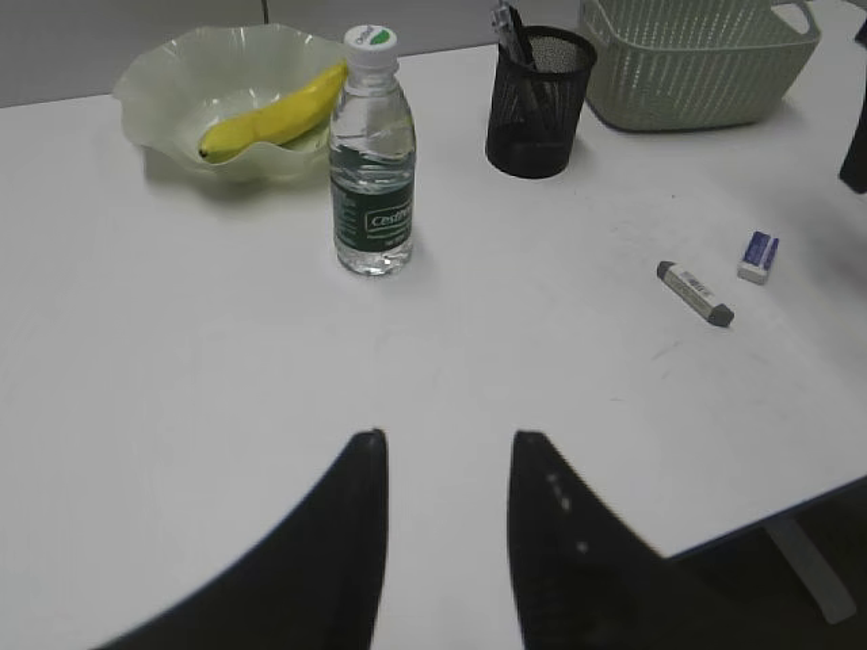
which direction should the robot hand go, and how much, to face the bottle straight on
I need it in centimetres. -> 4.2 cm left and 3.3 cm up
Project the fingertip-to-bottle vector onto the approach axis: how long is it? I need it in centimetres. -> 32.2 cm
